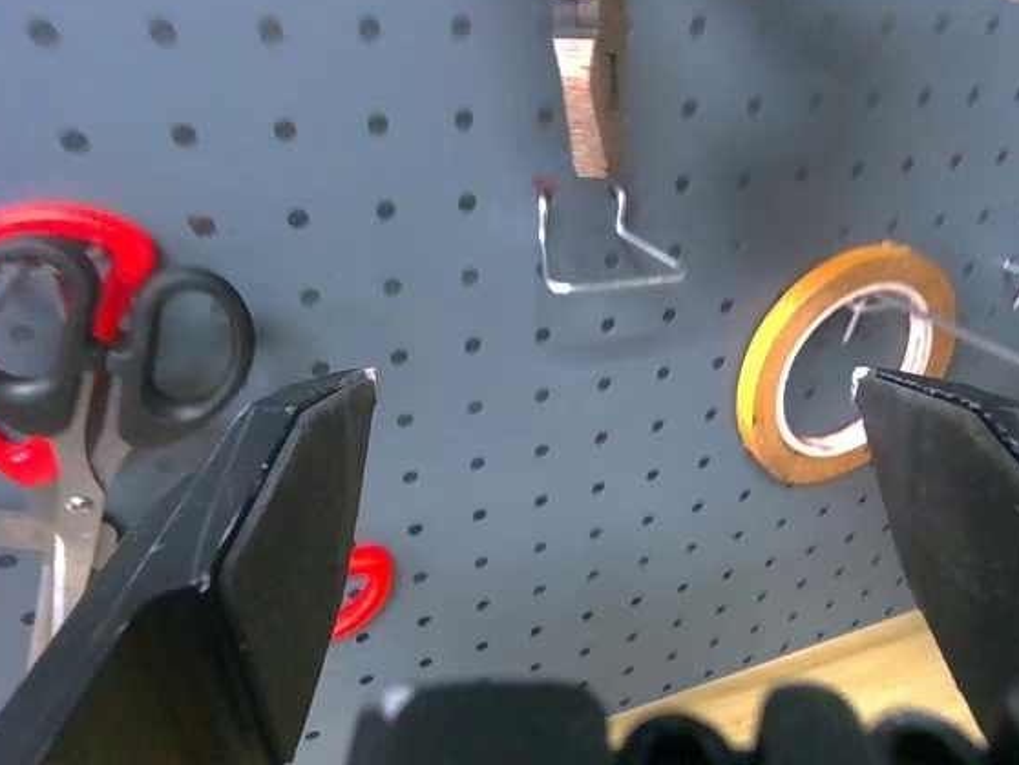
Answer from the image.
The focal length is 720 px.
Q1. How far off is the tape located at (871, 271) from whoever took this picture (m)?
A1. 0.273 m

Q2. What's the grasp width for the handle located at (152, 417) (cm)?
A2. 3.1 cm

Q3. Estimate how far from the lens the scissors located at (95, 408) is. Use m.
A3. 0.188 m

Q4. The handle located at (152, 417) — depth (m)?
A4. 0.191 m

